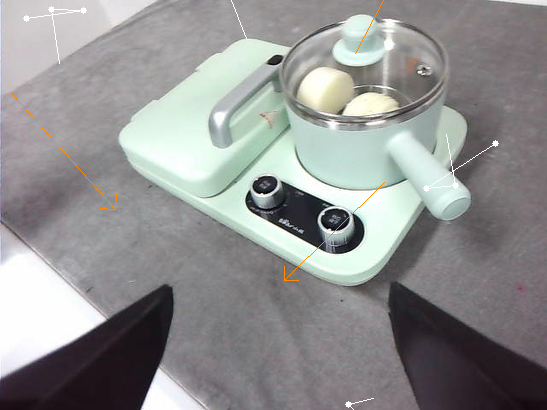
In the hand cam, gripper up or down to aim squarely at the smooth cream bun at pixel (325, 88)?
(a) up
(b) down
a
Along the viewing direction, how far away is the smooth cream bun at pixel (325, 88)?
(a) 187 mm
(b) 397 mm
b
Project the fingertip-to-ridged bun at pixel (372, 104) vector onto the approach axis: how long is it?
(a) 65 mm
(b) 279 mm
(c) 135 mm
b
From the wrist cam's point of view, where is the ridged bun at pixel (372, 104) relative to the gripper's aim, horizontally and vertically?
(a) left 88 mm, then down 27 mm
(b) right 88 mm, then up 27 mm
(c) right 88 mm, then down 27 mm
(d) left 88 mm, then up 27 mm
b
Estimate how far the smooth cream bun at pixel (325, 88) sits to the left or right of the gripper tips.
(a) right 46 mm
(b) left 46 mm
a
